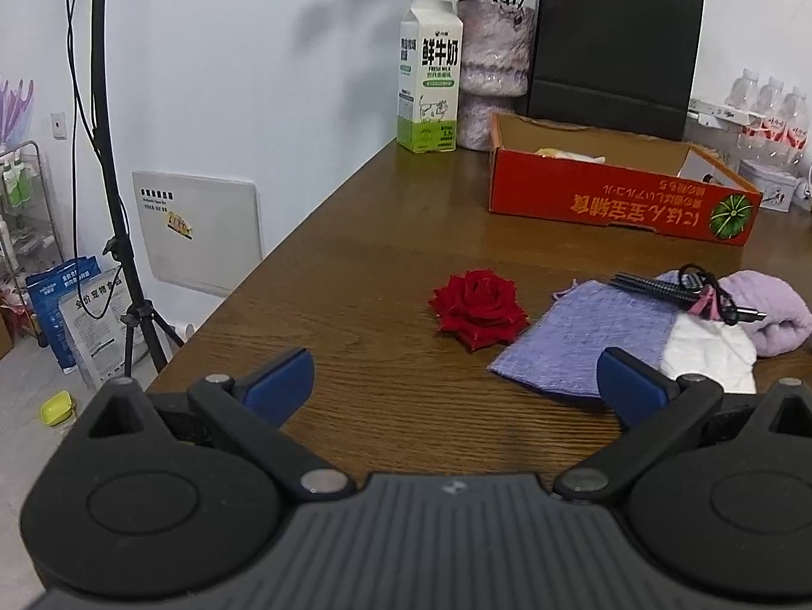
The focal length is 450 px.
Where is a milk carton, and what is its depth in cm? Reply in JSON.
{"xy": [429, 76], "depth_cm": 61.6}
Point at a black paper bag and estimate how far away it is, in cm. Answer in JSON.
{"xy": [613, 52], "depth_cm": 60.9}
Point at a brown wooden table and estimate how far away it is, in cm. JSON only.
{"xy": [362, 261], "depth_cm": 36.6}
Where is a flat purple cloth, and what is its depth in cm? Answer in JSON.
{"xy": [589, 336], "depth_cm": 26.8}
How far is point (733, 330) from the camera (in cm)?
24.4
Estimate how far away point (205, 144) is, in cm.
89.6
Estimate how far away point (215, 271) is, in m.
1.034
